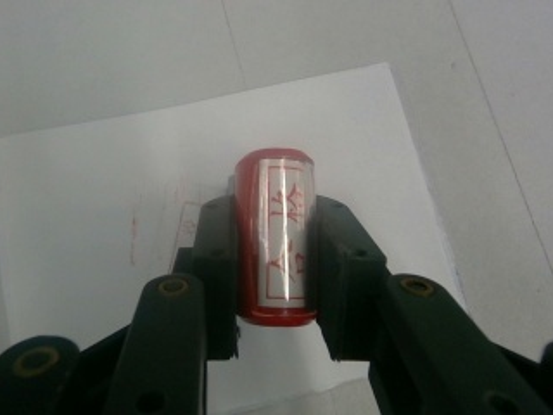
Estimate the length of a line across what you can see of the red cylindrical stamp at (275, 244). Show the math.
True span: about 4.4 cm
Edges: (274, 149), (276, 325)
Apparent span = sqrt((276 - 274)^2 + (325 - 149)^2) = 176 px
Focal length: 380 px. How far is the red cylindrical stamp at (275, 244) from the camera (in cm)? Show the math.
Depth = focal length * true span / apparent span = 380 * 4.4 / 176 = 9.5 cm
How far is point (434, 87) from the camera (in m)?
0.147
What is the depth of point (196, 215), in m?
0.128
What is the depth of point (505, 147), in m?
0.144
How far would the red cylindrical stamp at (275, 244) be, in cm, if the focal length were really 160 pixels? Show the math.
Depth = focal length * true span / apparent span = 160 * 4.4 / 176 = 4.0 cm
